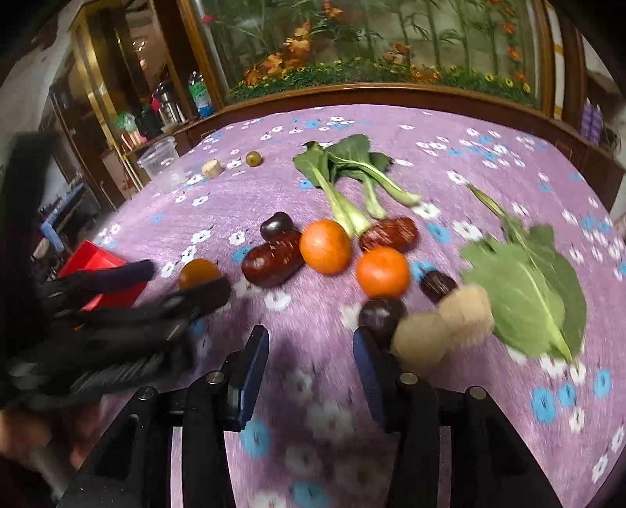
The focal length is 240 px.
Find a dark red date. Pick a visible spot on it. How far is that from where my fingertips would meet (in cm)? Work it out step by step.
Where the fingertips would meet: at (311, 335), depth ≈ 12.9 cm
Dark red date: at (270, 263), depth ≈ 15.9 cm
Forward = object depth − fingertip depth = 15.9 − 12.9 = 3.0 cm
Right of the fingertips ≈ -2.7 cm
Down from the fingertips ≈ -4.1 cm
Distance = √(forward² + right² + down²) = √(3.0² + (-2.7)² + (-4.1)²) = 5.8 cm
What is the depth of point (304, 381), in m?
0.12
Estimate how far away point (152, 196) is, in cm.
37.0
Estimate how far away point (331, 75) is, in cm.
89.2
